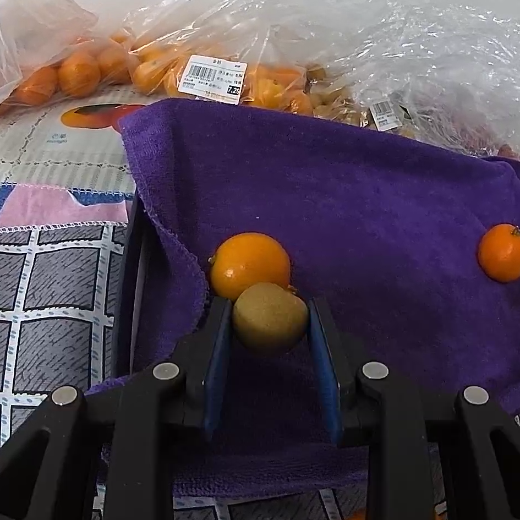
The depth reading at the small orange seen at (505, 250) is 19 centimeters.
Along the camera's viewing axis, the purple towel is 22 centimeters out.
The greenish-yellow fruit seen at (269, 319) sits 11 centimeters from the camera.
